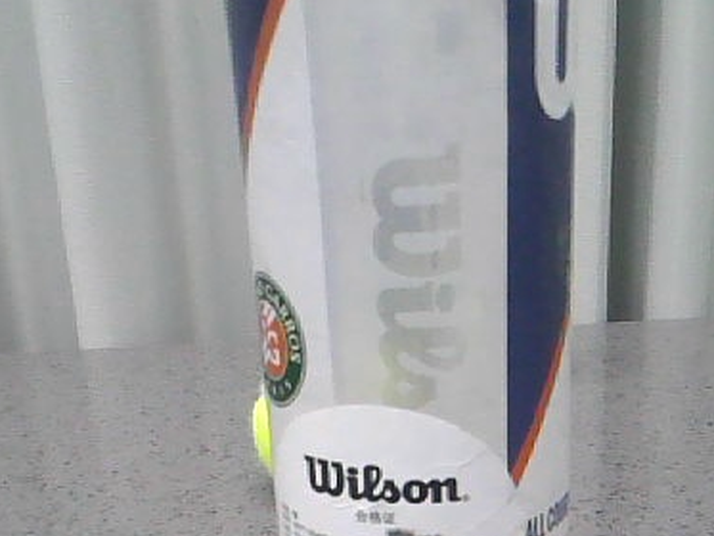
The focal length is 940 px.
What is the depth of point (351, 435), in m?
0.201
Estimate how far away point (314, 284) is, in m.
0.194
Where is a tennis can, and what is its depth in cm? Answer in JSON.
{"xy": [418, 311], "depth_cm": 19.0}
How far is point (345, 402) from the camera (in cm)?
19.9
